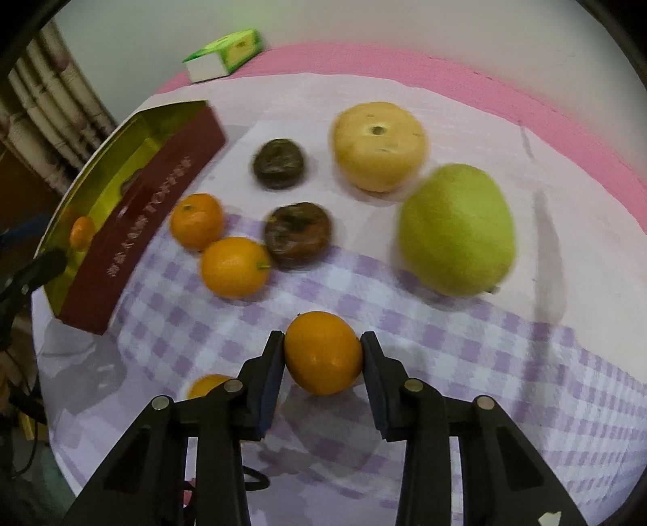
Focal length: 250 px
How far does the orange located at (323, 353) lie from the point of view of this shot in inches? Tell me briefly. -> Close to 3.8 inches.
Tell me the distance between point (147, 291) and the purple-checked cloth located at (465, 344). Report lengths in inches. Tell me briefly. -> They're about 8.7 inches apart.
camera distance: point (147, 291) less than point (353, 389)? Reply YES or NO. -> NO.
